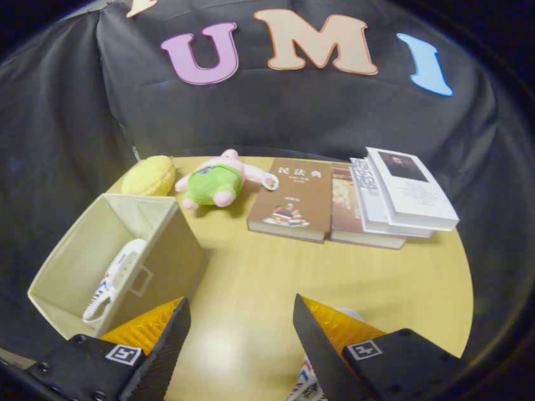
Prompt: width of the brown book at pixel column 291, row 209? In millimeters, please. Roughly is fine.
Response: 167

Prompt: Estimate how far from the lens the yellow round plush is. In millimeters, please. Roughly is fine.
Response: 519

